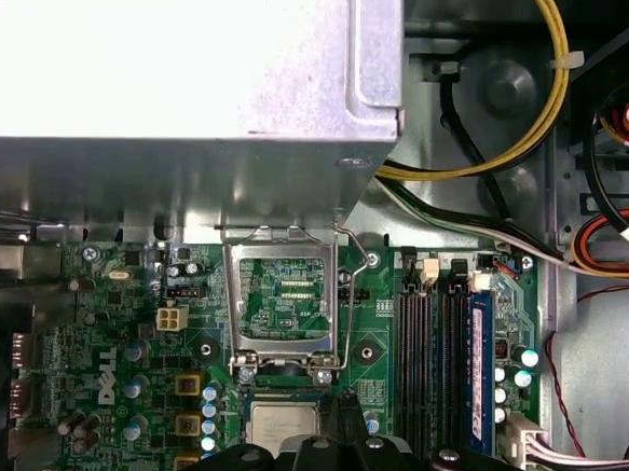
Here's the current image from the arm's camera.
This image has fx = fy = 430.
Operator: The surface at (107, 310) closer than 8.2 cm to the lens? (yes/no)
Robot: no
Operator: The surface at (166, 391) closer than 8 cm to the lens? (yes/no)
Robot: no
Operator: The surface at (132, 377) closer than 8.1 cm to the lens? (yes/no)
Robot: no
Operator: The surface at (484, 416) closer than 7 cm to the lens? (yes/no)
Robot: no
Operator: The surface at (82, 331) closer than 10 cm to the lens? (yes/no)
Robot: no
Operator: The surface at (112, 308) closer than 40 cm to the lens? (yes/no)
Robot: yes
Operator: What's the range from the camera to the surface at (598, 5)? In cm, please.
Robot: 18.8
